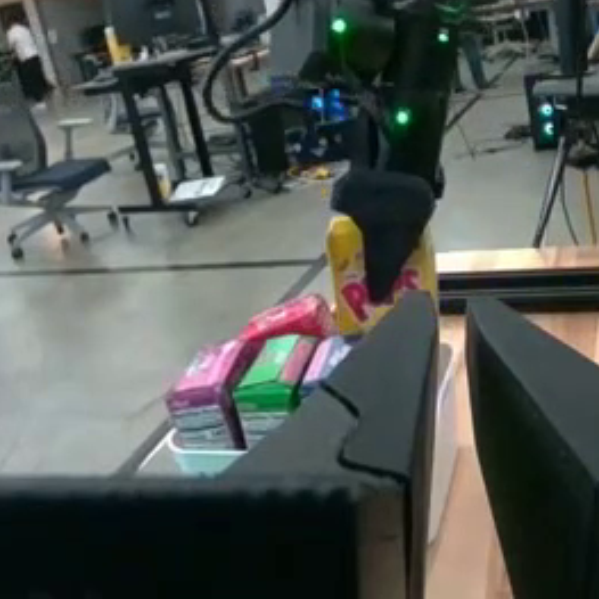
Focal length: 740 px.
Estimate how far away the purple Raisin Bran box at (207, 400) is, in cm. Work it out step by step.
Physical span ≈ 7.0 cm
Edges: (200, 447), (217, 344)
Span in pixels = √((217 - 200)² + (447 - 344)²) = 104 px
Depth = focal length × physical span / span in pixels = 740 × 7.0 / 104 = 49.8 cm
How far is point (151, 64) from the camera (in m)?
3.334
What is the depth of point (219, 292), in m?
2.690
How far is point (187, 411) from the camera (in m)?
0.490
